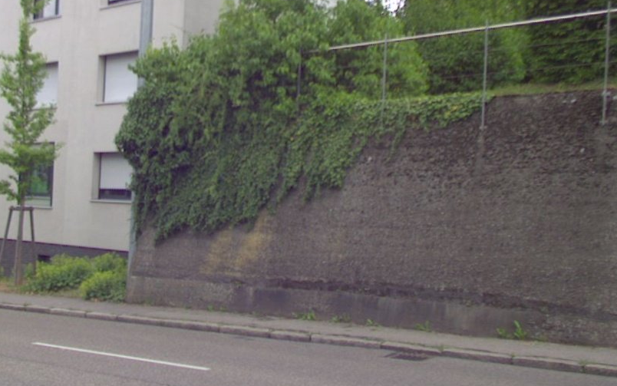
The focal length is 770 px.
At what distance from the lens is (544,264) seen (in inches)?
439

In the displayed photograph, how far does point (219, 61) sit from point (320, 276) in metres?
4.26

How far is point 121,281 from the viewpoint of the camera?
16.2 metres

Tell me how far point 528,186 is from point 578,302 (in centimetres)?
169

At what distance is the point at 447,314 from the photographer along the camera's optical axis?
11669mm

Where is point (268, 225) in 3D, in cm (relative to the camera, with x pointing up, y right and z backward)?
(-57, -71, -1360)

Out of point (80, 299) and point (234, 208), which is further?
point (80, 299)

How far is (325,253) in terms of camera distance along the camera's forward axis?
42.4ft

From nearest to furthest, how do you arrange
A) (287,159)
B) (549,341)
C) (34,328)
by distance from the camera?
1. (549,341)
2. (34,328)
3. (287,159)

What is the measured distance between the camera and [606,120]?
11110 mm

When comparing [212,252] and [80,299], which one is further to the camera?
[80,299]

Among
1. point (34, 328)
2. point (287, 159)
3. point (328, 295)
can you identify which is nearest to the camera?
point (34, 328)

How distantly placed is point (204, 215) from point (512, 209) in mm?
5443

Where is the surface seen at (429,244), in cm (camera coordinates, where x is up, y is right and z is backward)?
(-76, 176, -1205)

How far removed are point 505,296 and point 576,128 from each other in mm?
2433

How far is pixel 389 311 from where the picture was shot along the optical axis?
39.9ft

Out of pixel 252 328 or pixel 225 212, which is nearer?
pixel 252 328

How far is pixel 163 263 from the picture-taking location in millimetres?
14723

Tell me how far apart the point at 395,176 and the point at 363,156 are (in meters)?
0.71

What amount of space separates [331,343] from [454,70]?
25.8 feet

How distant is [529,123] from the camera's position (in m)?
11.6

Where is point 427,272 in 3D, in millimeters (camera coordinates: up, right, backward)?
(-1153, 1743, -11976)

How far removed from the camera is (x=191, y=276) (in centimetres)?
1430
